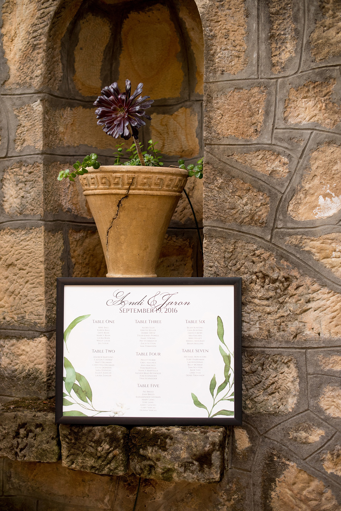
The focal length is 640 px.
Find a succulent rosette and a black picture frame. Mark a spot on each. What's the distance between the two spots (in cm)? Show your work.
Succulent rosette: at (122, 110), depth ≈ 226.3 cm
Black picture frame: at (149, 283), depth ≈ 216.7 cm
Difference across the image ≈ 61.0 cm
Depth difference = 226.3 − 216.7 = 9.6 cm
Total distance = √(difference across the image² + depth difference²) = √(61.0² + 9.6²) = 61.8 cm
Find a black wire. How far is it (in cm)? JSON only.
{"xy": [196, 223], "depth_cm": 259.7}
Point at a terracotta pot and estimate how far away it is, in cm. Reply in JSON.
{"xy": [132, 214], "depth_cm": 229.8}
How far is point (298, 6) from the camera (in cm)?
214.2
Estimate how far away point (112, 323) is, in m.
2.171
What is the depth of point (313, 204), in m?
2.163
